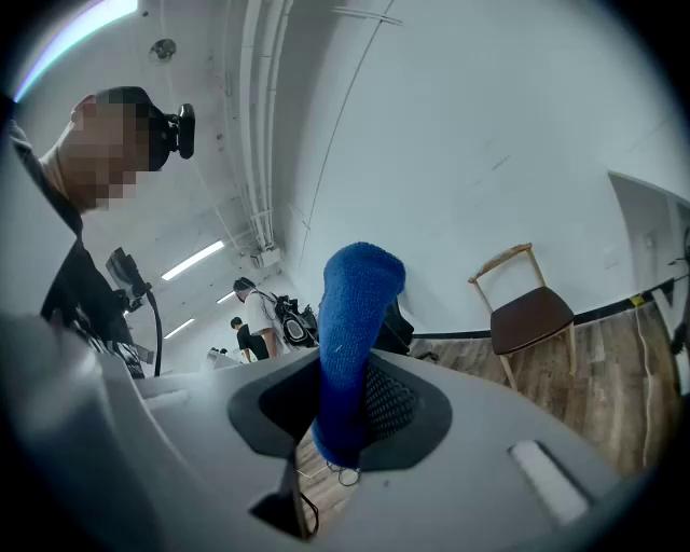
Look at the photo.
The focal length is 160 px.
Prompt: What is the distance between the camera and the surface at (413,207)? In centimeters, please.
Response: 107.6 cm.

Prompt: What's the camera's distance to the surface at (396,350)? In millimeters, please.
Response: 1164 mm.

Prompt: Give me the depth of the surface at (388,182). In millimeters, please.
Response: 1110 mm.

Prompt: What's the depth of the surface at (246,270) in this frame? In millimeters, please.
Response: 4500 mm.

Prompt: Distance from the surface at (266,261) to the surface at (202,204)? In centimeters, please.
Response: 209.4 cm.

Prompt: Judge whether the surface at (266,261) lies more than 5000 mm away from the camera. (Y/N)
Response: N.

